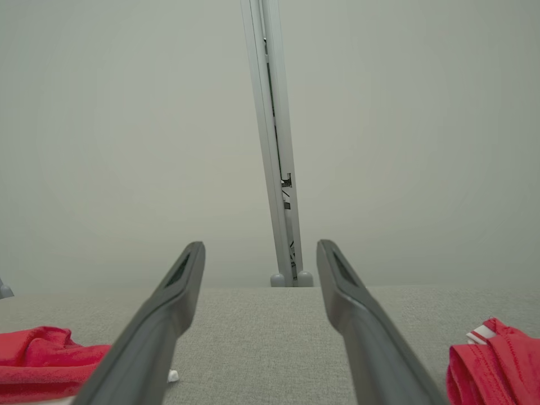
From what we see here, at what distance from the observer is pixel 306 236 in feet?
2.266

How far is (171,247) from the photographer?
73.7 centimetres

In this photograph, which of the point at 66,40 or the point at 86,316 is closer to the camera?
the point at 86,316

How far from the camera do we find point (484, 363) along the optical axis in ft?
0.651

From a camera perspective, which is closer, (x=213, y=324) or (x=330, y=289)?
(x=330, y=289)

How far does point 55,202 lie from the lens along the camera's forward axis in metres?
0.745

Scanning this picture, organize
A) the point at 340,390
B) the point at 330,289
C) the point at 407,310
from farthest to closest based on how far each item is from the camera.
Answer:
1. the point at 407,310
2. the point at 340,390
3. the point at 330,289

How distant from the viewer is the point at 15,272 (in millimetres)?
836

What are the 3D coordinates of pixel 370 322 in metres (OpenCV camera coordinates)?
(0.026, 0.031, 0.069)

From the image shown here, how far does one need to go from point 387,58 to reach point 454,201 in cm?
33.0

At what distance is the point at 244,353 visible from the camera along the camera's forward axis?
28.7 centimetres

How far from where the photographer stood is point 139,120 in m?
0.658

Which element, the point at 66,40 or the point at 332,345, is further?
the point at 66,40

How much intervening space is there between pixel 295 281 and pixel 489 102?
566 mm

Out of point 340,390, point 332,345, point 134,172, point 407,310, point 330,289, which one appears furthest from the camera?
point 134,172

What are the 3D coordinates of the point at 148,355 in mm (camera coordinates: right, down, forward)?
(-28, 35, 59)

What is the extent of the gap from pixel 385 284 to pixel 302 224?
257mm

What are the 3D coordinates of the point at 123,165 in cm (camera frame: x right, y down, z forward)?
(-37.2, -9.4, 69.3)

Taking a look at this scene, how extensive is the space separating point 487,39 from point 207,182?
62.6 centimetres

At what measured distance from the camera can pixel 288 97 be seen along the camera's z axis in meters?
0.612

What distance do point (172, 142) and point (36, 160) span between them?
403mm

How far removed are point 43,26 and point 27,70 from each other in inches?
4.45

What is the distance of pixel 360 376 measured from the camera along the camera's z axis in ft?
0.209
